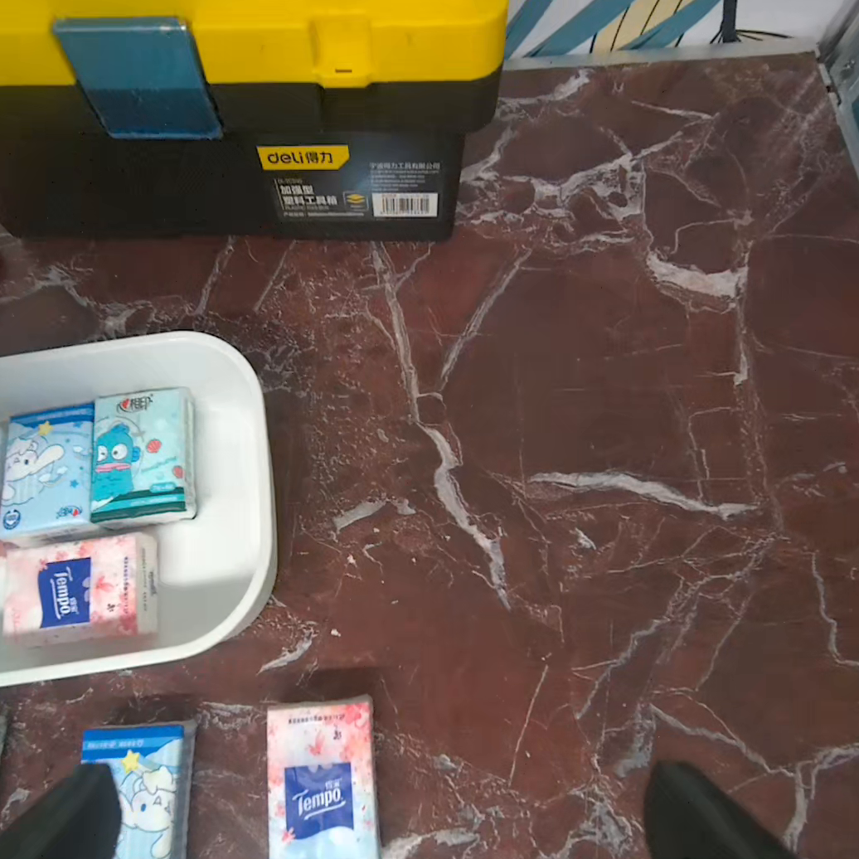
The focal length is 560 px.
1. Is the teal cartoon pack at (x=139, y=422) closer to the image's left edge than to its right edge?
Yes.
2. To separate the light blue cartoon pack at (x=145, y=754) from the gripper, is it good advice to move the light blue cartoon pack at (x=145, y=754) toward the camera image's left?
Yes.
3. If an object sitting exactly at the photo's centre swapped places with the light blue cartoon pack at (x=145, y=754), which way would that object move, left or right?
Left.
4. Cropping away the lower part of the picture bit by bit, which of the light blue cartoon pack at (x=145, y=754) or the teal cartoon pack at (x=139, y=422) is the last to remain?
The teal cartoon pack.
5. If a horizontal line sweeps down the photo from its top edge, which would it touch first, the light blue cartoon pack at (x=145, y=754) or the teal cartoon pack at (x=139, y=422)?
The teal cartoon pack.
